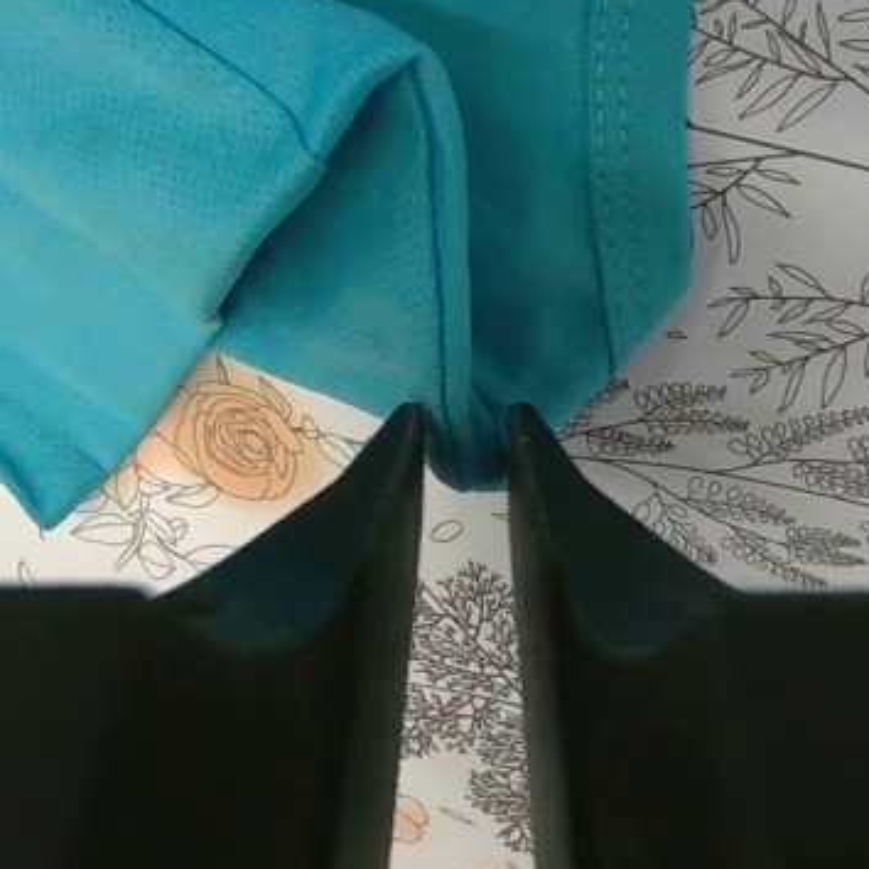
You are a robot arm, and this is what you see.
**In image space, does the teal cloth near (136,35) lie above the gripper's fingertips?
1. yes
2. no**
1

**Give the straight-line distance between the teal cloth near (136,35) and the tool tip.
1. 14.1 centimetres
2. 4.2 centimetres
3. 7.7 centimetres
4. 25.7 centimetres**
3

